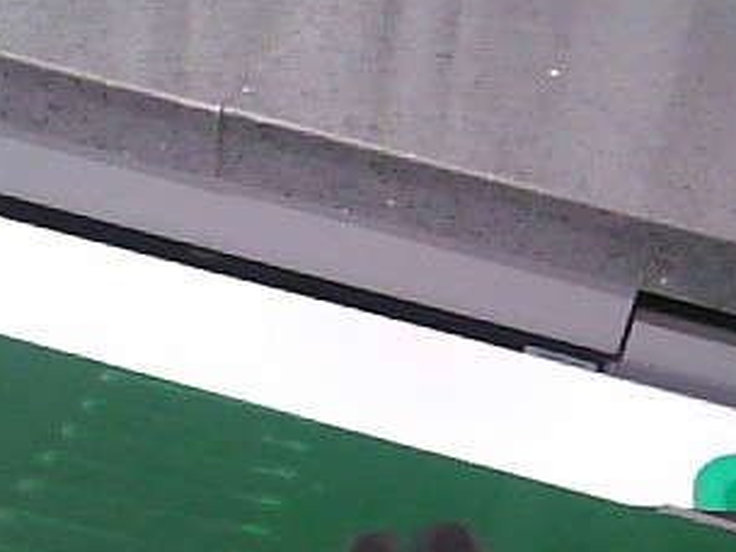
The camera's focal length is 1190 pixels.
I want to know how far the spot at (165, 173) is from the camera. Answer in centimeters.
Approximately 61.7 centimeters.
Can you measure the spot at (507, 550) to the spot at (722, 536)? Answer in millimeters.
About 80 millimeters apart.
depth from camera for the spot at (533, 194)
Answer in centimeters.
57.0 centimeters from the camera.
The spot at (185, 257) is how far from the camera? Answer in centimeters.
Estimated at 64.4 centimeters.
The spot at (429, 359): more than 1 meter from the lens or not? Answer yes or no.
no
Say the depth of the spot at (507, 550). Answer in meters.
Roughly 0.390 meters from the viewpoint.
